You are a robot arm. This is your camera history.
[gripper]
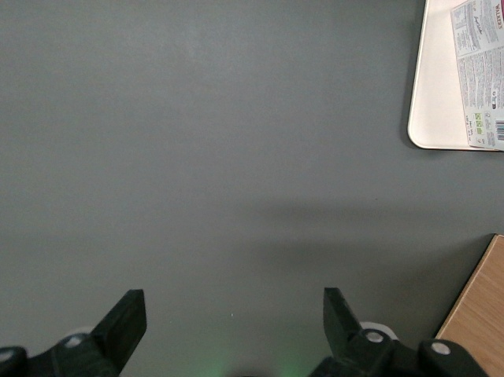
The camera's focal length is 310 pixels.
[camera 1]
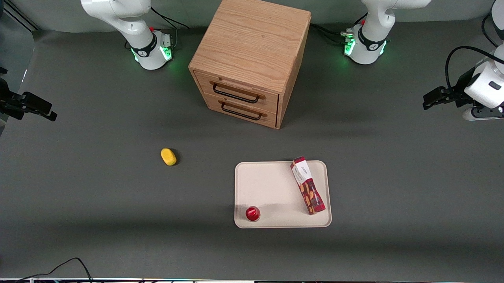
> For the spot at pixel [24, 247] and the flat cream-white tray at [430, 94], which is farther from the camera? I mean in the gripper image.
the spot at pixel [24, 247]
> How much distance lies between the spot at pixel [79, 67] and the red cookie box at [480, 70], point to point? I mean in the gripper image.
634 mm
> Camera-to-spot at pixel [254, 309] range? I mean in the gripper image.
591 mm
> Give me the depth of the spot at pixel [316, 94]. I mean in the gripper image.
492 mm
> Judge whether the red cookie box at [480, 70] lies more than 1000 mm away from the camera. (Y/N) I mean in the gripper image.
N
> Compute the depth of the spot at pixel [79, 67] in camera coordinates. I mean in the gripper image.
487 mm
